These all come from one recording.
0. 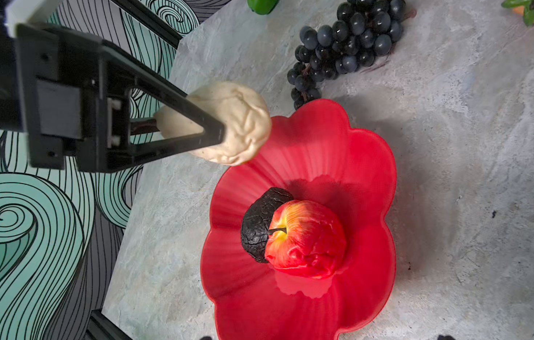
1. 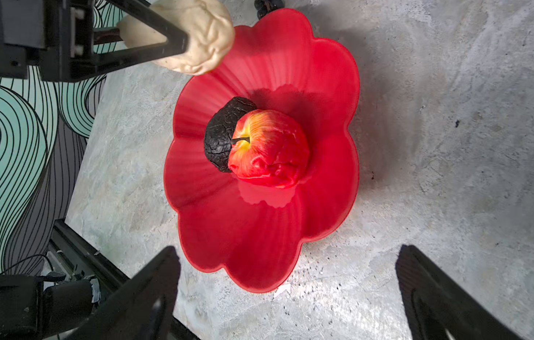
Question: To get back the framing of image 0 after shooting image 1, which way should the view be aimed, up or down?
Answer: up

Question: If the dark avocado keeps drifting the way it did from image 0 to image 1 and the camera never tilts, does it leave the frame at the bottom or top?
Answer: top

